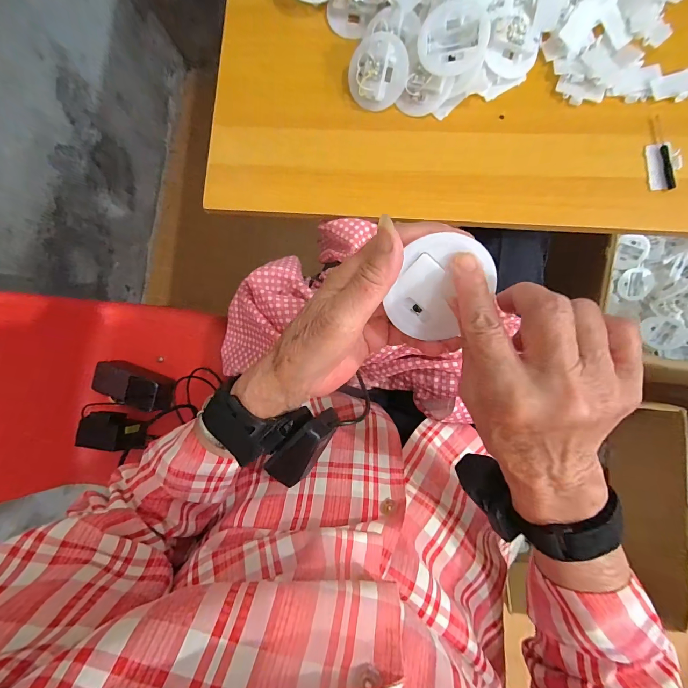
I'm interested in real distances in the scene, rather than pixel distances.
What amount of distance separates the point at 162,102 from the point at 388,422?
1.061 meters

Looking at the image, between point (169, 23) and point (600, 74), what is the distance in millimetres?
946

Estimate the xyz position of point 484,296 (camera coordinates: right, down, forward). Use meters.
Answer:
(0.077, -0.026, 0.185)

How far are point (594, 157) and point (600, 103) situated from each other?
0.056 meters

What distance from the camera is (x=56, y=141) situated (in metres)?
0.657

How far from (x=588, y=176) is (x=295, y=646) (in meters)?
0.465

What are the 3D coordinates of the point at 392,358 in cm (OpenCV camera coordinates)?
(4.9, 1.5, 34.2)

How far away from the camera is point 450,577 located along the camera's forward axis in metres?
0.270

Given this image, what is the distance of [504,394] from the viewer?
16.6 cm

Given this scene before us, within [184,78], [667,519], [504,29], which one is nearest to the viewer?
[504,29]

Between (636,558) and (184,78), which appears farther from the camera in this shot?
(184,78)

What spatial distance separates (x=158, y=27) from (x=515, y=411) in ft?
3.883

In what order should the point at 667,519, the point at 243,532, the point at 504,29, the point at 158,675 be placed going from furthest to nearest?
1. the point at 667,519
2. the point at 504,29
3. the point at 243,532
4. the point at 158,675

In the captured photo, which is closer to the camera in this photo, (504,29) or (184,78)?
(504,29)

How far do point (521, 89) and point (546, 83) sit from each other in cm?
2.5

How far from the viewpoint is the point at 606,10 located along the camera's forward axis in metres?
0.344

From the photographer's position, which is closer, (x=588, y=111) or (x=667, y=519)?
(x=588, y=111)

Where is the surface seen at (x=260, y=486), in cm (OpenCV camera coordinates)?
(-7.3, 12.5, 29.6)

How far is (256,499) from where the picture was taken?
0.936 feet

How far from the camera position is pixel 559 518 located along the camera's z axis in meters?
0.204

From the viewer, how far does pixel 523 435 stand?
0.174 meters

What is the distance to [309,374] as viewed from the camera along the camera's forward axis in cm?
20.4

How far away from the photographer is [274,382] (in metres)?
0.211
